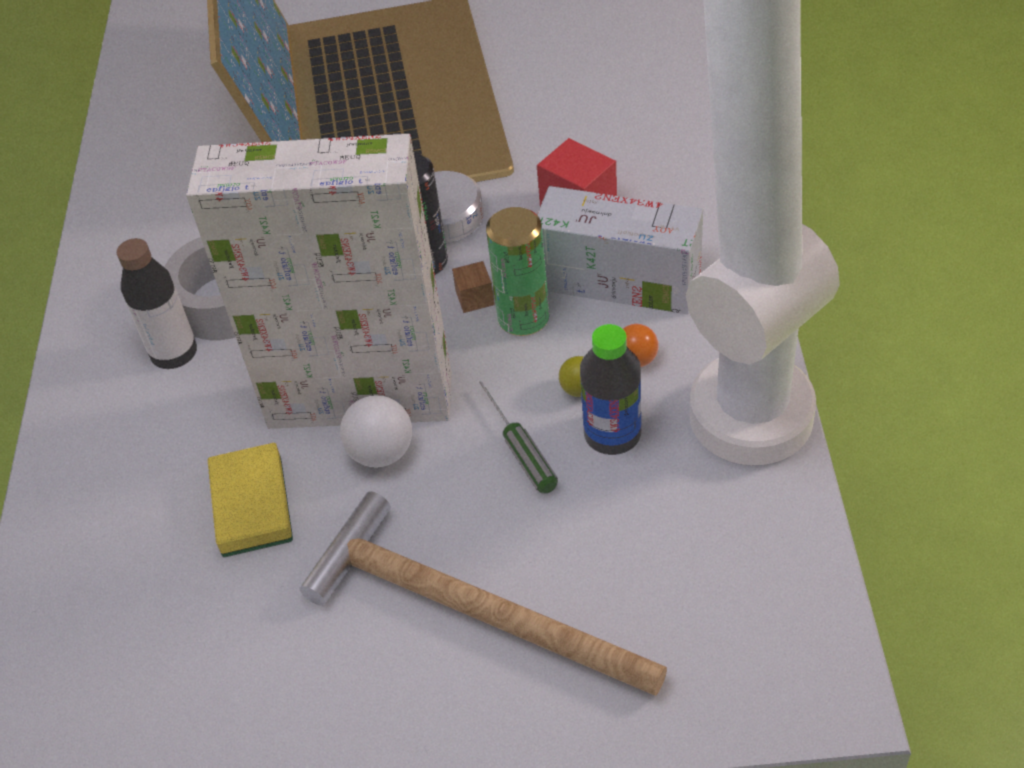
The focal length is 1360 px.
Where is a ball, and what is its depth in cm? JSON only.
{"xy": [642, 342], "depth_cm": 130.4}
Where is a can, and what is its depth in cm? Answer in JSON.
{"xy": [518, 270], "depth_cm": 129.7}
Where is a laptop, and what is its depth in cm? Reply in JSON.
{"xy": [365, 79], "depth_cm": 164.3}
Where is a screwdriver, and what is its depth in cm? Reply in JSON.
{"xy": [527, 453], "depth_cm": 125.2}
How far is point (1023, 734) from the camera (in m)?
1.74
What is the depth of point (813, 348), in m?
2.18
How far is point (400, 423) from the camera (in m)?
1.25
